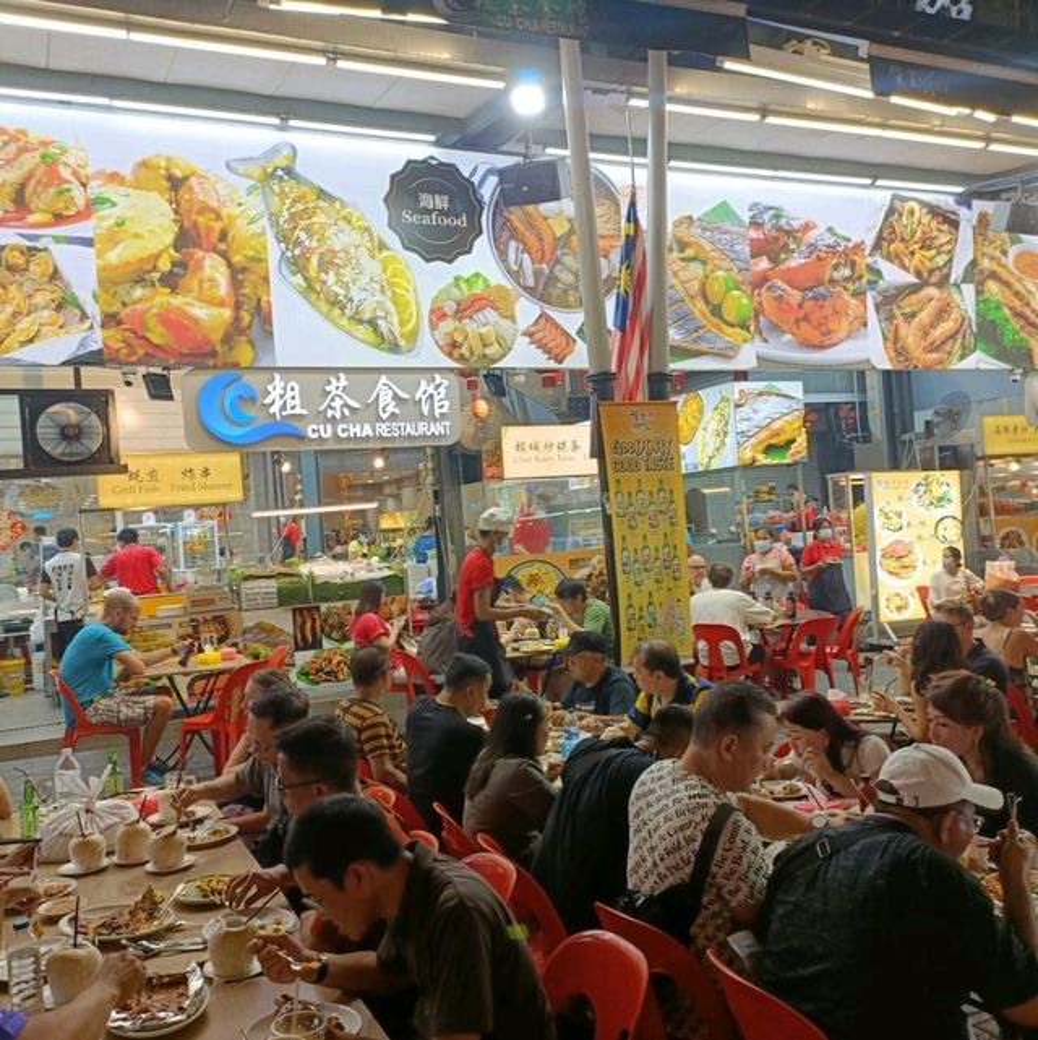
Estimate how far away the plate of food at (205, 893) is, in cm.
296.7
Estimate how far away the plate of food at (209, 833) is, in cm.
359.7
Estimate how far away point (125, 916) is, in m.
2.768
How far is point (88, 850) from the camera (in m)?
3.354
